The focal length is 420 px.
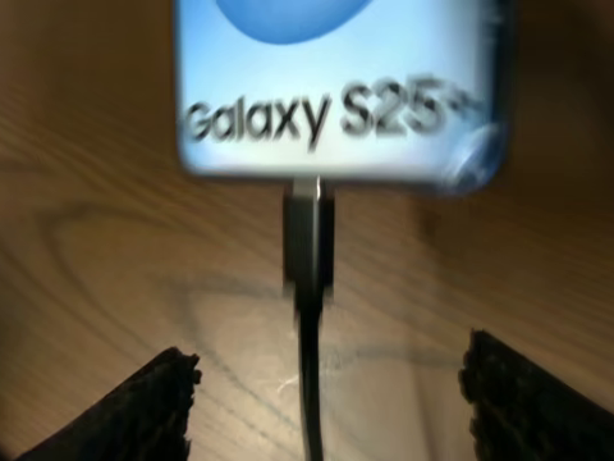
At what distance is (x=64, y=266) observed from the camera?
279 mm

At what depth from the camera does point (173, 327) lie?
0.841 feet

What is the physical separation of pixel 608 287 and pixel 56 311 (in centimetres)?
32.5

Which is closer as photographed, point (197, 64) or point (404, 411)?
point (197, 64)

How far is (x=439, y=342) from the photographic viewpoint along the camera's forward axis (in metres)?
0.217

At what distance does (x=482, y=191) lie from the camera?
0.216 m

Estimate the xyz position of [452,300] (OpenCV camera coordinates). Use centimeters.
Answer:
(7.6, 3.7, 21.7)

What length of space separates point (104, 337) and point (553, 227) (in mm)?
272

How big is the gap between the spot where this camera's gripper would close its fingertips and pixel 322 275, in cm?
2.4

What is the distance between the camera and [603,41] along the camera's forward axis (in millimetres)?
206

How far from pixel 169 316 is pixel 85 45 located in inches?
7.69

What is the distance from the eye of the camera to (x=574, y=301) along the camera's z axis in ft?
0.664

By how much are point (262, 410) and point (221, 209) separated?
12.0cm

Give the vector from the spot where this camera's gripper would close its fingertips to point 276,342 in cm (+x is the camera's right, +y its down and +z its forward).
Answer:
(-1.9, 3.0, 14.4)

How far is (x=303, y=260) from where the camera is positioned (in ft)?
0.311

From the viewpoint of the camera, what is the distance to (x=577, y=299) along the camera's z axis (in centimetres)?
20.2

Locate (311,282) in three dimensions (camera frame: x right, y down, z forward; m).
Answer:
(0.001, 0.012, 0.096)

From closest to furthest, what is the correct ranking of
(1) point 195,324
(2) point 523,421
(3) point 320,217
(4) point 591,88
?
1. (2) point 523,421
2. (3) point 320,217
3. (4) point 591,88
4. (1) point 195,324

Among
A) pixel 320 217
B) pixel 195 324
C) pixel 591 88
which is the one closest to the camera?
pixel 320 217

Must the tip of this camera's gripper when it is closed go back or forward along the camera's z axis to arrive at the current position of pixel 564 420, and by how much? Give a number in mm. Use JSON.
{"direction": "back", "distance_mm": 36}

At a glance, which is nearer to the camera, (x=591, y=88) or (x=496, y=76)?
(x=496, y=76)

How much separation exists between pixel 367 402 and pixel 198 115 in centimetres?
18.3

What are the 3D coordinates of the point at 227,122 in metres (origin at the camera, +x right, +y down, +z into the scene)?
(-0.019, -0.025, 0.097)

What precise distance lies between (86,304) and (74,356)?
0.115 feet

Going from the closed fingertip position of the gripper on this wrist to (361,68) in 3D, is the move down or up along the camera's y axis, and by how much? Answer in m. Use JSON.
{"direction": "up", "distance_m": 0.067}

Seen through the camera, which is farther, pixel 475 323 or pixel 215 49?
pixel 475 323

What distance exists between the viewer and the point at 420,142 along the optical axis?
0.258 ft
